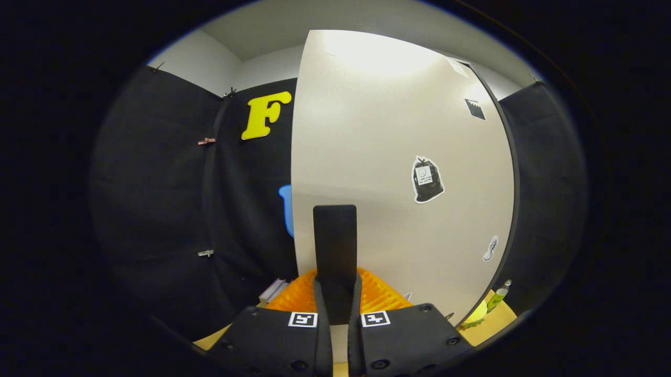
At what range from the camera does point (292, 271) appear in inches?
27.33

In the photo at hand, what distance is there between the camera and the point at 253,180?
0.72m

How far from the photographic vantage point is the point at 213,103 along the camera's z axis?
67.9 centimetres

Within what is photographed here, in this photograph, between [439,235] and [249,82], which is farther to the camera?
[249,82]

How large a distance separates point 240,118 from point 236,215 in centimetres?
59.1

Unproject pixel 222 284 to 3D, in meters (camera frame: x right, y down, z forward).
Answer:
(-0.632, 0.551, 0.636)

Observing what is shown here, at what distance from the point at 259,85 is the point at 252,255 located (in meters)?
1.10

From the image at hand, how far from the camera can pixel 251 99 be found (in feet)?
2.38

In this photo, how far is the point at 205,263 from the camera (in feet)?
1.96

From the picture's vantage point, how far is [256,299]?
667 mm

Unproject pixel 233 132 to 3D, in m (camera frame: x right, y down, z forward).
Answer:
(-0.562, -0.379, 0.723)

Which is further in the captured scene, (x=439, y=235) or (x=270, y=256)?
(x=270, y=256)

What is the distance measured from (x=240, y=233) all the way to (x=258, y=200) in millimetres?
203

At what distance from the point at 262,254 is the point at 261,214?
210mm

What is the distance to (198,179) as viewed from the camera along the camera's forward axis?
25.10 inches

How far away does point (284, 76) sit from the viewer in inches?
29.48

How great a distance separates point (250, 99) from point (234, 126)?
0.688ft

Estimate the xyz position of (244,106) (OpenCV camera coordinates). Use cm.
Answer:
(-53.6, -57.5, 72.8)

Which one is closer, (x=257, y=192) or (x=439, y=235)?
(x=439, y=235)

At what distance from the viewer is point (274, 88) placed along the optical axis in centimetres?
72.0

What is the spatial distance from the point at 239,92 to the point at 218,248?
3.399 ft
